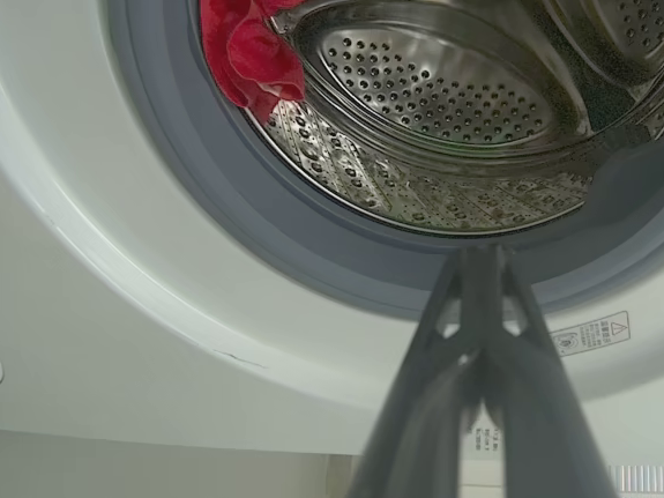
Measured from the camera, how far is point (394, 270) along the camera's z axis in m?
0.391

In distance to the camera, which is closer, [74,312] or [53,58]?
[53,58]

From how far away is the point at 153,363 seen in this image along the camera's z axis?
1.478ft

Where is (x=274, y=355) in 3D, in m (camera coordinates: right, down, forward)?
(-0.039, 0.076, 0.434)

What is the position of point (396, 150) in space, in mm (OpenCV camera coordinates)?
(80, -126, 732)

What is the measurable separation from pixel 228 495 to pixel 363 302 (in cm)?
87.9

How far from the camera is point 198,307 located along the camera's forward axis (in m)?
0.428

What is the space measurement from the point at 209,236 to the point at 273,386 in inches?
4.67

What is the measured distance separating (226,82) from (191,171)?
0.247 ft

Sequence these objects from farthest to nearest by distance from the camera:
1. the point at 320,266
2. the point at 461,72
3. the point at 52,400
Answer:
the point at 461,72 → the point at 52,400 → the point at 320,266

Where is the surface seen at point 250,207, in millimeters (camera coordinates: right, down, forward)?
(-48, -25, 368)

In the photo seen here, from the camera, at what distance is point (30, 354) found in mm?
480

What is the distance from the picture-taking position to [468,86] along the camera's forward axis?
2.246 feet

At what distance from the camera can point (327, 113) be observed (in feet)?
2.381

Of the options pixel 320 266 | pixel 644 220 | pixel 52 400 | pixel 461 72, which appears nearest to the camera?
pixel 644 220

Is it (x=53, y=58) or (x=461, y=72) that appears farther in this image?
(x=461, y=72)

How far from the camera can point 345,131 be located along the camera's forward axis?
0.717 m

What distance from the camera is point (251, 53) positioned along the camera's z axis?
0.394 m

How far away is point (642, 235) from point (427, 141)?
1.523ft

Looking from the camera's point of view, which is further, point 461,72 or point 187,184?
point 461,72

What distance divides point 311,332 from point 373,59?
40.2cm

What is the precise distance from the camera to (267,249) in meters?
0.381

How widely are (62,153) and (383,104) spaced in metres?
0.422
